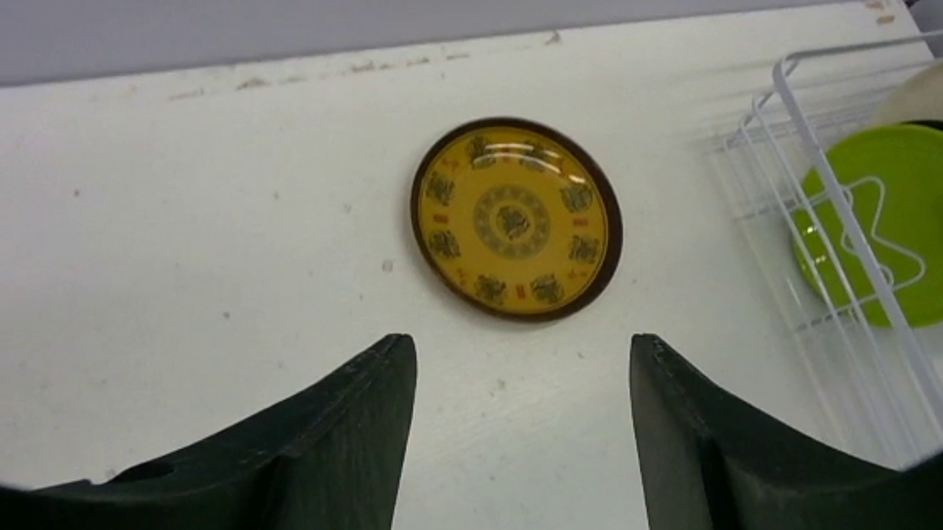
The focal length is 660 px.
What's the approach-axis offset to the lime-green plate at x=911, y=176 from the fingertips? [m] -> Approx. 0.266m.
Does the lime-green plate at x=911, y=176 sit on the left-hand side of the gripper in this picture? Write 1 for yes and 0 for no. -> 0
